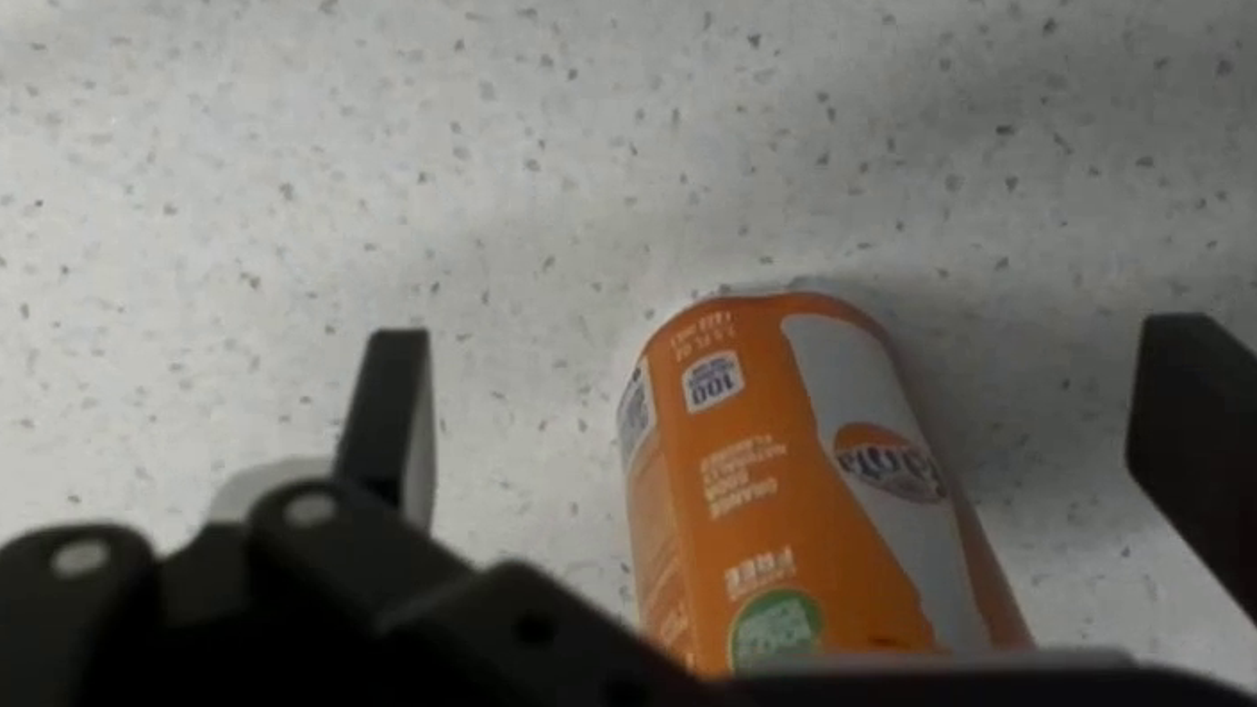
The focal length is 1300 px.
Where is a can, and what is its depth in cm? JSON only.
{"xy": [784, 472], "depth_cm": 19.6}
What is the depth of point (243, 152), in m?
0.235
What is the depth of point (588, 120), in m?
0.233
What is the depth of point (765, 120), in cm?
23.4
